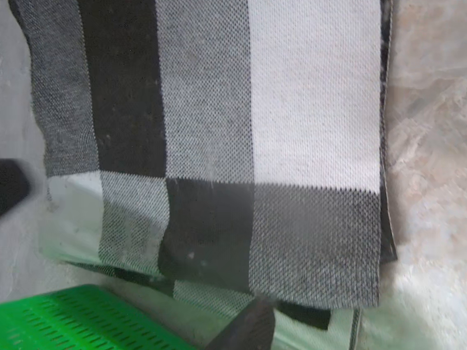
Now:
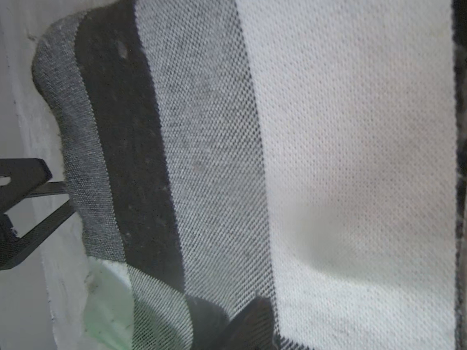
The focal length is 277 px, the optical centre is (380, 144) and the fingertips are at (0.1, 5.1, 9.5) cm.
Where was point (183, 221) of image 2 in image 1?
[171, 110]
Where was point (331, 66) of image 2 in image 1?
out of view
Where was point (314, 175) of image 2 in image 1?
[288, 49]
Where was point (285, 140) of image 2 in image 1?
[268, 27]
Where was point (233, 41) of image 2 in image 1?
out of view
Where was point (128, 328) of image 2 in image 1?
[95, 233]
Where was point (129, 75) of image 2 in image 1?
out of view
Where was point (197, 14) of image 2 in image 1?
out of view
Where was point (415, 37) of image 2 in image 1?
out of view
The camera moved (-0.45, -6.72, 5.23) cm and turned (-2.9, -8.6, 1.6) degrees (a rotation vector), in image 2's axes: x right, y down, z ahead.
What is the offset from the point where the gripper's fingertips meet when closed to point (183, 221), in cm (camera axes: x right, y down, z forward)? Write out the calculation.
Same point in image 1: (171, 110)
Lens distortion: small
Without the rotation = (171, 110) rotated by (2.9, 8.6, -1.6) degrees = (228, 104)
Parallax in y = 104 − 221 = -117 px
Pixels from centre = 104 − 144 = -40 px
Depth = (focal length × move down − pixels from centre × move ahead) / parallax = (277 × (-6.72) − (-40) × 5.23) / (-117) = (-1861.44 − (-209.2)) / (-117) = -1652.24 / (-117) = 14.1 cm
Right of the camera ≈ -10.0 cm
Down from the camera ≈ 3.6 cm
From the fingertips = (right, down, depth) − fingertips = (-10.0, 3.6, 14.1) − (0.1, 5.1, 9.5) = (-10.1, -1.5, 4.6) cm
Between the fingers? no
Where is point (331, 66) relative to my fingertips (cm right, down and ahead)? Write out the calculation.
Same point in image 1: out of view, so can't triangulate
Depth by eye ≈ 9.7 cm
Right of the camera ≈ -1.7 cm
Down from the camera ≈ -2.5 cm
From the fingertips = (right, down, depth) − fingertips = (-1.7, -2.5, 9.7) − (0.1, 5.1, 9.5) = (-1.8, -7.6, 0.2) cm
Between the fingers? no
